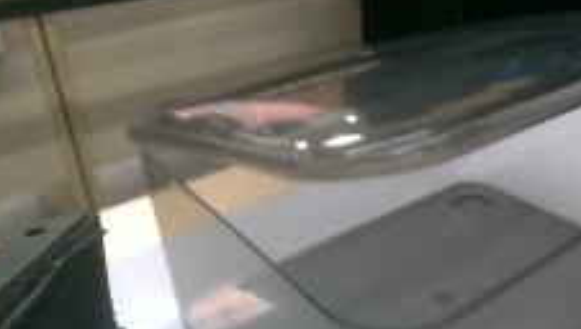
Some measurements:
1. which is nearer, point (543, 325) or point (564, 232)
Point (543, 325).
2. point (124, 258) vs point (88, 186), which is further away
Point (88, 186).
3. is point (284, 232) further away than 5 inches from cam
True or false?
True.
4. Which is farther from the spot the photo was taken from, point (109, 163) or point (155, 250)?
Point (109, 163).
5. Measure point (564, 232) to point (124, 258), straight line. Answer in inches.
Roughly 10.2 inches.
